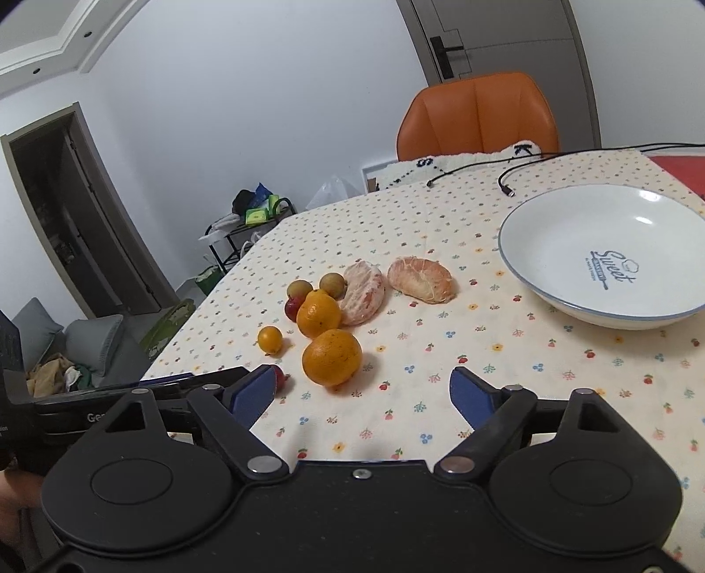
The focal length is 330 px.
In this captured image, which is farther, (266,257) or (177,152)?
(177,152)

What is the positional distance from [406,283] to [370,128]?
1.582 metres

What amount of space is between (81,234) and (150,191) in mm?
1114

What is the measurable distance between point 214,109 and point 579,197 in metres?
2.096

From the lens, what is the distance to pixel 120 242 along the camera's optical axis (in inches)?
89.28

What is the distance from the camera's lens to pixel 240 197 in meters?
1.876

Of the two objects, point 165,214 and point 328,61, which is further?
point 165,214

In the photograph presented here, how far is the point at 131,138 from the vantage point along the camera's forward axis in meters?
1.882

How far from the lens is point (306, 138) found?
1.718 meters

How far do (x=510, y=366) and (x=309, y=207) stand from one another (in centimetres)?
159.9

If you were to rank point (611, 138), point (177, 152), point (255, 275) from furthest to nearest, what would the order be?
point (177, 152) > point (611, 138) > point (255, 275)

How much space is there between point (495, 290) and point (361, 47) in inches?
65.41

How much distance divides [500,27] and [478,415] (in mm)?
1781

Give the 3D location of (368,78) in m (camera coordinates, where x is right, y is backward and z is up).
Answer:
(0.033, -1.449, 1.103)

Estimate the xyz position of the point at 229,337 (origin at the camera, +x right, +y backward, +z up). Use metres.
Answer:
(-0.147, -0.343, -0.051)

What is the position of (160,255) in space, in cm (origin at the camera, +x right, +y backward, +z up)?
(-172.2, -242.2, 30.5)

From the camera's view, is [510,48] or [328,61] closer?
[510,48]

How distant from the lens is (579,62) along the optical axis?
108.2 cm

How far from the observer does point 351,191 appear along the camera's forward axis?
1688 mm

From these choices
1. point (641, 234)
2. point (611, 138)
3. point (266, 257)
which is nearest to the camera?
point (641, 234)

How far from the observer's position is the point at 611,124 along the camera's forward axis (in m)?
1.091

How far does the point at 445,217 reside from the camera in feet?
1.321

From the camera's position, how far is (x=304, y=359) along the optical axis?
22.6 centimetres
